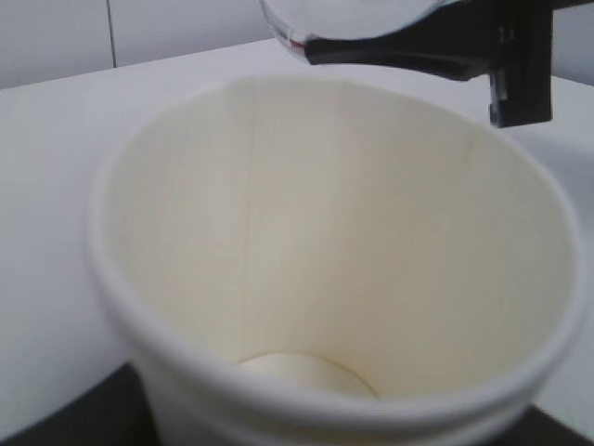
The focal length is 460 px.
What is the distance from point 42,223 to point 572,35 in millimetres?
597

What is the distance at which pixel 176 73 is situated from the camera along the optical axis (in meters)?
0.397

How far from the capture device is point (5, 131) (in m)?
0.267

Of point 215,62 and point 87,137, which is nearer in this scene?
point 87,137

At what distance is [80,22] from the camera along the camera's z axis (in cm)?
36.9

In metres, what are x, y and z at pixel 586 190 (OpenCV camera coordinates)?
(0.179, -0.011, 0.286)

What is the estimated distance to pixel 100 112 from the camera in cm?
30.5

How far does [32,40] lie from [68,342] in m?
0.288

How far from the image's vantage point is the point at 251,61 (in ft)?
1.503

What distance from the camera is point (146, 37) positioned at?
42.4 centimetres

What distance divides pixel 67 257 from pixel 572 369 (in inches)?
7.45

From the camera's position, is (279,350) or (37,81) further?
(37,81)

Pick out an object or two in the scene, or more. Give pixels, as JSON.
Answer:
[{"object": "cup", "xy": [334, 280]}]

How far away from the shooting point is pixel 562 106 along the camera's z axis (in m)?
0.449

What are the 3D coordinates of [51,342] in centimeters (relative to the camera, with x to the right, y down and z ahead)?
(-7.7, 4.2, 14.5)

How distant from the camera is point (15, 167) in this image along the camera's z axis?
0.233 m

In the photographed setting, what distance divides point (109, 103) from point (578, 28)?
530mm

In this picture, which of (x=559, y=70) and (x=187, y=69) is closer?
(x=187, y=69)
